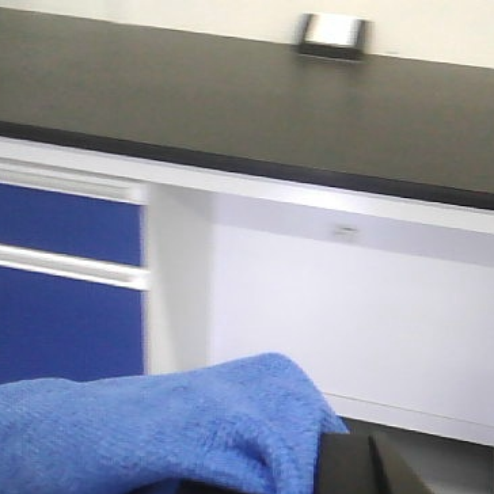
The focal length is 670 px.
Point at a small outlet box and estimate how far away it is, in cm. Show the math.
Location: (333, 33)
Endpoints: (298, 33), (367, 39)
Size in the image = √((367 − 298)² + (39 − 33)²) = 69 px
Real size ≈ 14.7 cm
Distance = focal length × real size / size in the image = 670 × 14.7 / 69 = 142.7 cm
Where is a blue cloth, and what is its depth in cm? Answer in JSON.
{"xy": [130, 440], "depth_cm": 11.1}
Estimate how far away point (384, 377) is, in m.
1.52
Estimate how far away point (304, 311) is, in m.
1.46
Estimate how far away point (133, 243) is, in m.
1.04
